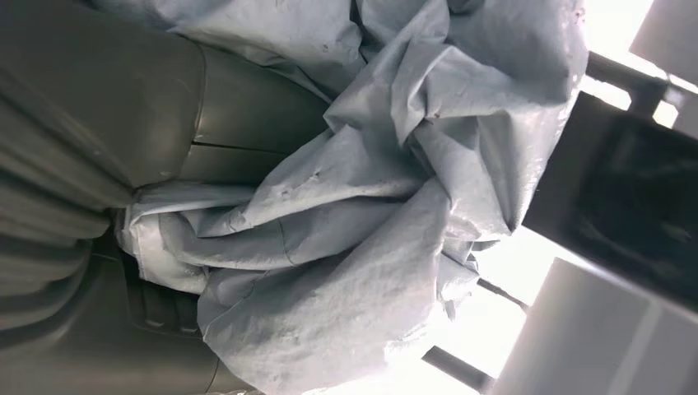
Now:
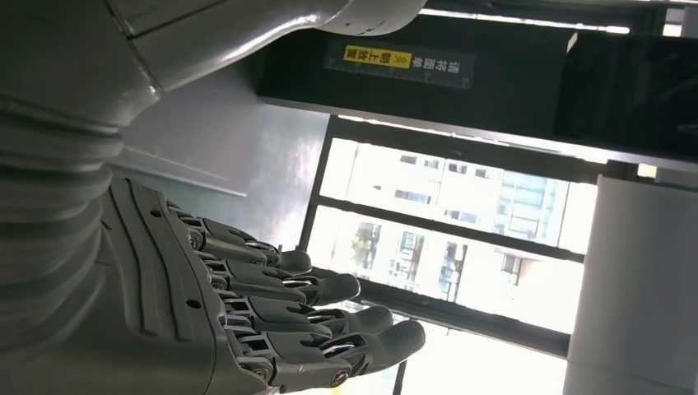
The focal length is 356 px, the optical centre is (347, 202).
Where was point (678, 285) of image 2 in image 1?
[607, 351]
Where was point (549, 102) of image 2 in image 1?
[564, 181]
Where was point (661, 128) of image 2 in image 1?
[694, 257]
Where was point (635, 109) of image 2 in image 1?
[668, 222]
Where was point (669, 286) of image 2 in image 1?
[599, 351]
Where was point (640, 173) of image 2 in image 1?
hidden
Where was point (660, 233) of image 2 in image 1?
[606, 298]
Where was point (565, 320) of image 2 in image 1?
[495, 359]
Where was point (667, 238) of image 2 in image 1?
[610, 304]
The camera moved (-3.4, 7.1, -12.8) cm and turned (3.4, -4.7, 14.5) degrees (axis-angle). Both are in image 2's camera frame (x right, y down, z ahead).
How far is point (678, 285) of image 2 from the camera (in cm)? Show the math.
Match in image 1: (607, 351)
Lens distortion: small
With the camera's turn undone = (607, 351) rotated by (-3.4, 4.7, -14.5) degrees = (697, 307)
Shift in y = 307 − 285 = 22 px
Pixels from centre = 307 − 202 = 105 px
Depth = (focal length × move down − pixels from centre × move ahead) / shift = (356 × 7.1 − 105 × (-12.8)) / 22 = (2527.6 − (-1344)) / 22 = 3871.6 / 22 = 176.0 cm
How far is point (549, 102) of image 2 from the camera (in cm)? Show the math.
Match in image 1: (564, 181)
Lens distortion: small
With the camera's turn undone = (564, 181) rotated by (-3.4, 4.7, -14.5) degrees = (594, 141)
Shift in x = 594 − 549 = 45 px
Pixels from centre = 594 − 347 = 247 px
Depth = (focal length × move right − pixels from centre × move ahead) / shift = (356 × (-3.4) − 247 × (-12.8)) / 45 = (-1210.4 − (-3161.6)) / 45 = 1951.2 / 45 = 43.4 cm
